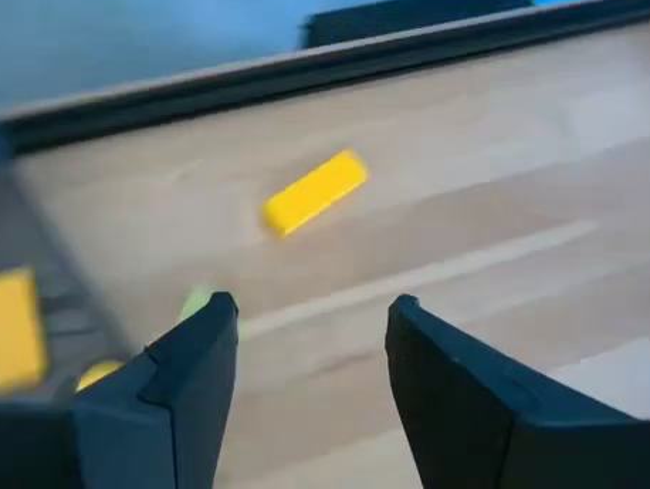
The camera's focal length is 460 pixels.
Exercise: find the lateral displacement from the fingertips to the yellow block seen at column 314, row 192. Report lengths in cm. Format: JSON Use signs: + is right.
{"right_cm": 2.2}
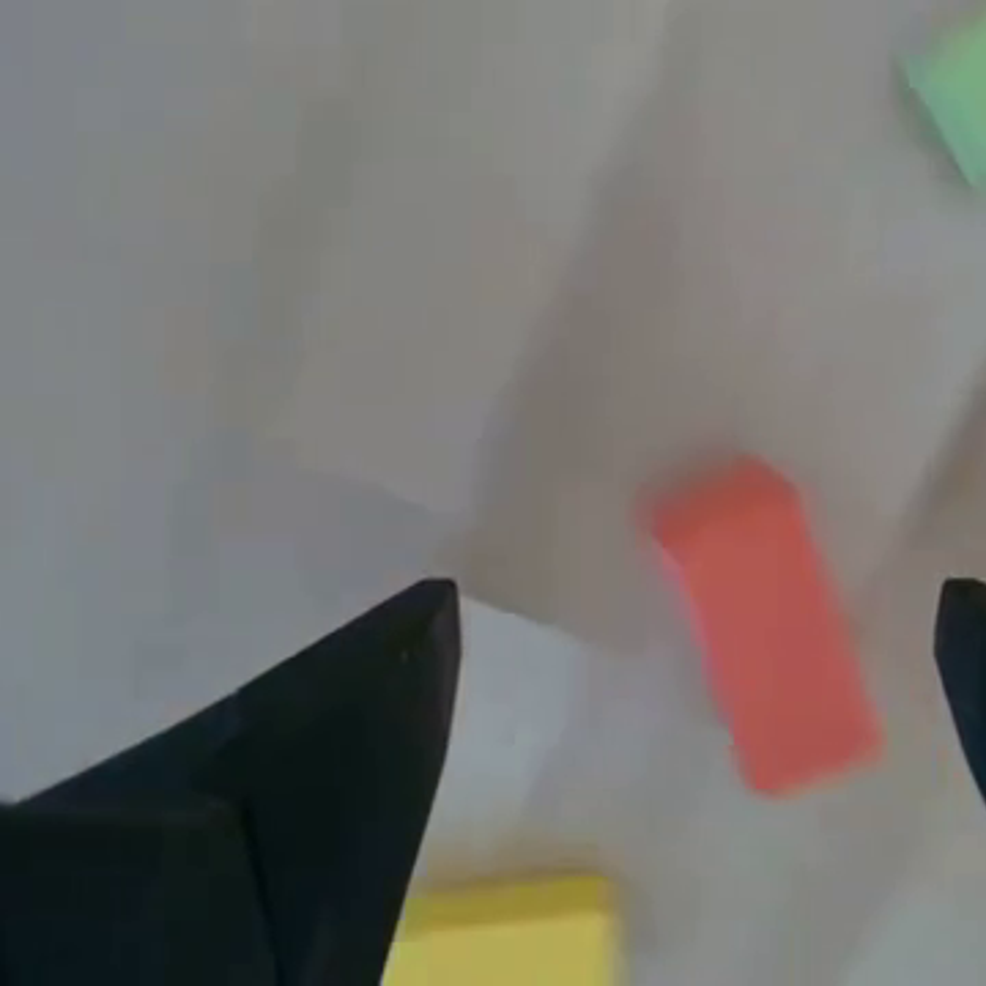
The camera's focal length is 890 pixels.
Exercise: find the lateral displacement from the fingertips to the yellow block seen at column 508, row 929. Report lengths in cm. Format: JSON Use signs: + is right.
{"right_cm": -3.2}
